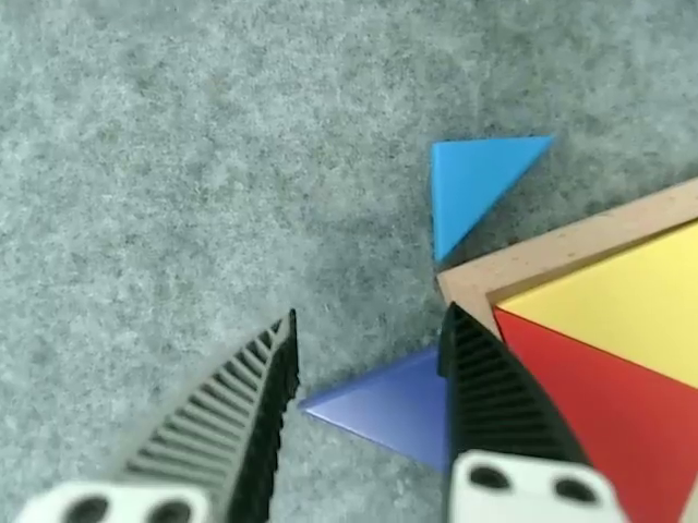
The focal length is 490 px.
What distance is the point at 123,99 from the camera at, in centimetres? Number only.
16.4
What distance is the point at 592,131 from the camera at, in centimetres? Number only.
15.2
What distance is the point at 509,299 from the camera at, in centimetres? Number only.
13.9
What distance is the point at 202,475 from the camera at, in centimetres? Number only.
8.0
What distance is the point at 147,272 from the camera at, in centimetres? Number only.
16.1
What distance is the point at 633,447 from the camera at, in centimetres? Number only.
13.3
